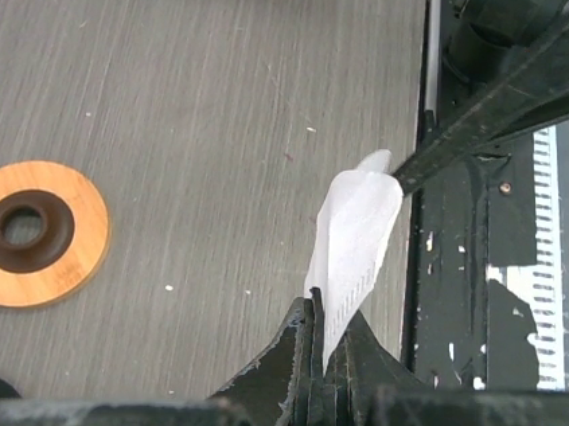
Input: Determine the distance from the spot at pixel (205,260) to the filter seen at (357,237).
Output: Approximately 30.6cm.
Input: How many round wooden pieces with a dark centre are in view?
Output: There is one round wooden piece with a dark centre.
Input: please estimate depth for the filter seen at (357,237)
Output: Approximately 14.3cm.
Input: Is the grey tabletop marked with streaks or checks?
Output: Streaks
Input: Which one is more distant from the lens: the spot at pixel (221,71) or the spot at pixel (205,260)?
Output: The spot at pixel (221,71).
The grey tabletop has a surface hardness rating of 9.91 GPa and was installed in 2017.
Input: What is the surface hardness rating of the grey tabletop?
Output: The grey tabletop's surface hardness rating is 9.91 GPa.
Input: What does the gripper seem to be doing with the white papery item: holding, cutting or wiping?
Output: Holding
